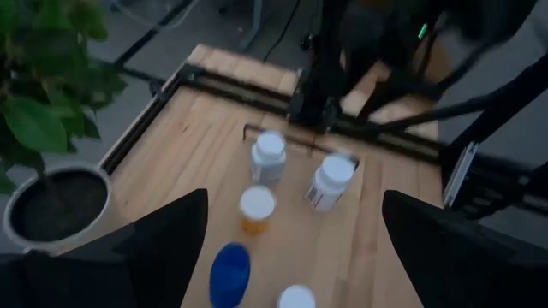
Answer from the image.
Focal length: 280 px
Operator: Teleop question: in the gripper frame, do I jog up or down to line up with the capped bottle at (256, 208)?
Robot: Down
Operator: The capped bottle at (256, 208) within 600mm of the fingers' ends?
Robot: Yes
